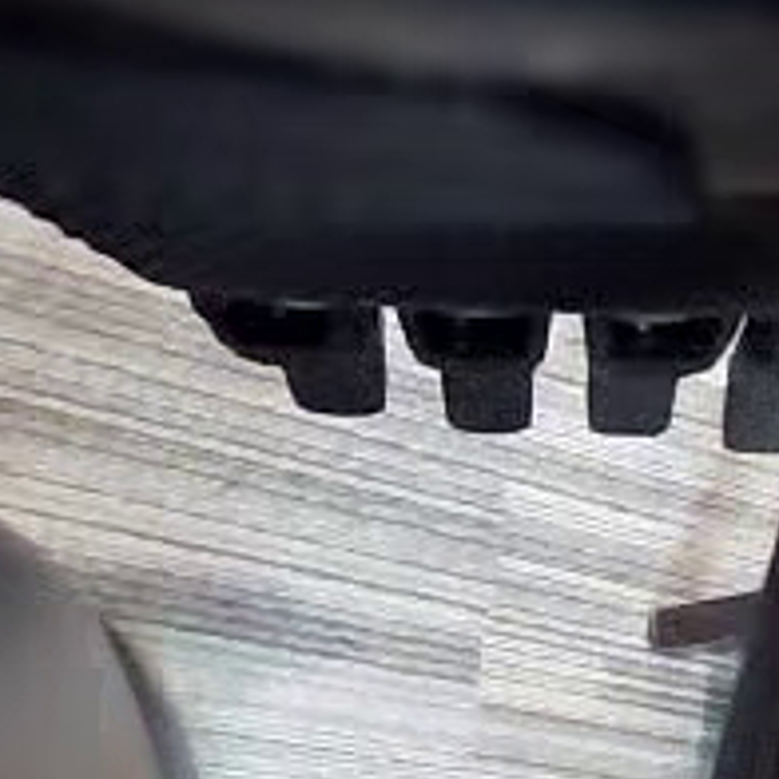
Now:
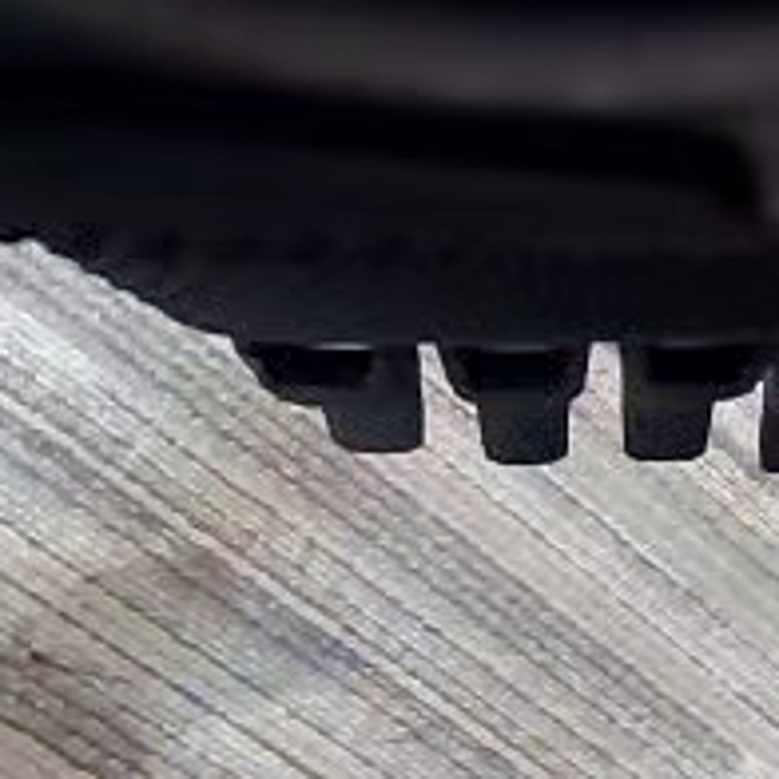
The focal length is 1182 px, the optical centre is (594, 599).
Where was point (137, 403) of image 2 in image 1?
out of view
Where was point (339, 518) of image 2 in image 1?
[102, 334]
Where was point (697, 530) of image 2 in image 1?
hidden
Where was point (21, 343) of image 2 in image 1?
out of view
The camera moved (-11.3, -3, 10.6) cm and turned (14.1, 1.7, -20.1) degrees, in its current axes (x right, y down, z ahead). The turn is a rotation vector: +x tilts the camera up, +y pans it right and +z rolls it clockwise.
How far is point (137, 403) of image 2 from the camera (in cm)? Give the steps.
Match in image 1: out of view, so can't triangulate
Depth by eye ≈ 43.2 cm
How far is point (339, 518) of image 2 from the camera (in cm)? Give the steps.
Match in image 1: (102, 334)
Lens distortion: small
Corrected for the turn = (102, 334) rotated by (-14.1, -1.7, 20.1) degrees = (150, 469)
Shift in x = 150 - 339 = -189 px
Pixels from centre = 150 - 594 = -444 px
Depth = (focal length · move right - pixels from centre · move ahead) / shift = (1182 · (-11.3) - (-444) · 10.6) / (-189) = (-13356.6 - (-4706.4)) / (-189) = -8650.2 / (-189) = 45.8 cm
